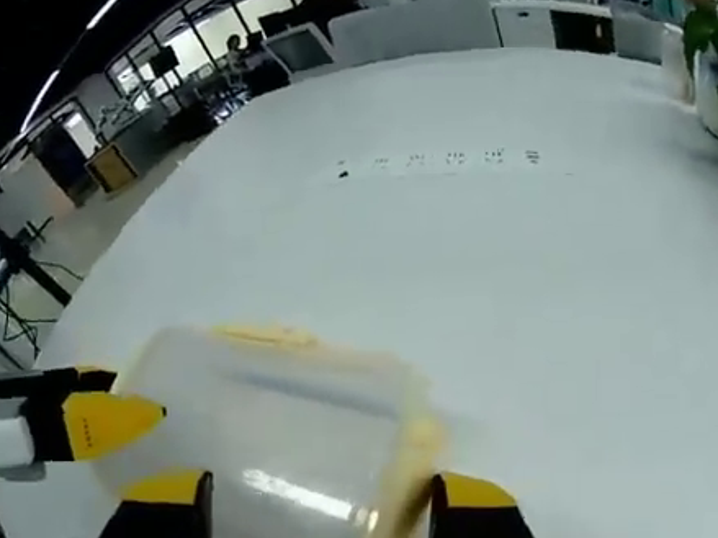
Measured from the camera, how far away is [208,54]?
460.7cm

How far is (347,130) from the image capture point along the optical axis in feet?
1.585

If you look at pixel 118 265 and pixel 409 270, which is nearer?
pixel 409 270

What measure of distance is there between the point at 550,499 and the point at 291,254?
27.7 centimetres

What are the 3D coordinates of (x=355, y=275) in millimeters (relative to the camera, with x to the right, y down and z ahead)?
(-2, 5, 267)

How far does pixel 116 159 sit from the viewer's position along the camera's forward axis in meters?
3.796

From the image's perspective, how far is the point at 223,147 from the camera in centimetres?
65.4

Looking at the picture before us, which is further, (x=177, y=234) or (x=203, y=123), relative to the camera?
(x=203, y=123)

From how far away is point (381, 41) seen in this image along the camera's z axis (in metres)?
0.775

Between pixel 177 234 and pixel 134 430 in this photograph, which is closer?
pixel 134 430

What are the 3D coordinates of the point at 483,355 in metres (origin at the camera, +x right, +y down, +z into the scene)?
(0.074, 0.049, 0.190)

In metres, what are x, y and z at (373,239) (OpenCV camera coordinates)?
(0.013, -0.025, 0.291)

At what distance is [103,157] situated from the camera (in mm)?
3781

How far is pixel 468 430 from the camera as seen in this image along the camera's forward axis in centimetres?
16.2

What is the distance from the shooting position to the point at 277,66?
143.20 inches

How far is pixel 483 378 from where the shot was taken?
18.0 centimetres

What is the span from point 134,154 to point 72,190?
6.984 feet

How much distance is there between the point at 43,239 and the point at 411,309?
7187 millimetres

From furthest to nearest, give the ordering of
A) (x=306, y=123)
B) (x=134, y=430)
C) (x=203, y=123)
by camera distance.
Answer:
(x=203, y=123) > (x=306, y=123) > (x=134, y=430)

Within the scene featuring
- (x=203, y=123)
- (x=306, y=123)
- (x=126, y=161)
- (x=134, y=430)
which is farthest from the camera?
(x=203, y=123)

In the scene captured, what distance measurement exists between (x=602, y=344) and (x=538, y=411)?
2.38 inches

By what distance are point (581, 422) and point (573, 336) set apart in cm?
5.4

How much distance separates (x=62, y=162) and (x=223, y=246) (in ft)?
22.050
